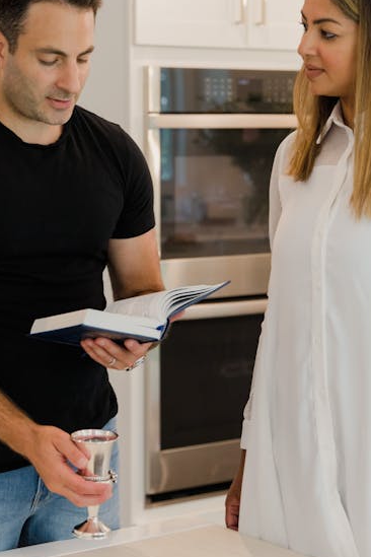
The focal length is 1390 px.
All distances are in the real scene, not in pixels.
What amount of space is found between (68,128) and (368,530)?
30.4 inches

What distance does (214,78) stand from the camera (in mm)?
3759

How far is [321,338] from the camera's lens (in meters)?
2.02

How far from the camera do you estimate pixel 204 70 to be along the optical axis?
12.2ft

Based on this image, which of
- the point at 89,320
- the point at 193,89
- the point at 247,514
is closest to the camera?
the point at 89,320

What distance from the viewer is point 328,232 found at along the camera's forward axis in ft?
6.69

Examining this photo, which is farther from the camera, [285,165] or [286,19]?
[286,19]

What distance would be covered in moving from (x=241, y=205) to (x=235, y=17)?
1.70 feet

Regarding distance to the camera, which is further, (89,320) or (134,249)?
(134,249)

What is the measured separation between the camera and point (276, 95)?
3900 millimetres

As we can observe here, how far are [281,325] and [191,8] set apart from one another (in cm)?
179

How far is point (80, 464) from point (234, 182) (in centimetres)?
223

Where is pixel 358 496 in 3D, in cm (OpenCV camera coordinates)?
(25, 31, 200)

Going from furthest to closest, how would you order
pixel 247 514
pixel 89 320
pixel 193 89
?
pixel 193 89 > pixel 247 514 > pixel 89 320

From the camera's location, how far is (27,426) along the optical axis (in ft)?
6.00

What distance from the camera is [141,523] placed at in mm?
3763

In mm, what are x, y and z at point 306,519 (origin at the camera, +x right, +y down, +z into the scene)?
(173, 344, 2013)

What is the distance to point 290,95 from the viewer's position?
3937mm

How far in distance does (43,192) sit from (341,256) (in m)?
0.47

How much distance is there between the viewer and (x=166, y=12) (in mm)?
3653

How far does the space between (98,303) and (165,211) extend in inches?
58.0

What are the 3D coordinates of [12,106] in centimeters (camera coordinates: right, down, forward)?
(-27, -26, 212)

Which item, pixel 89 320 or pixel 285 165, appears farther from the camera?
pixel 285 165
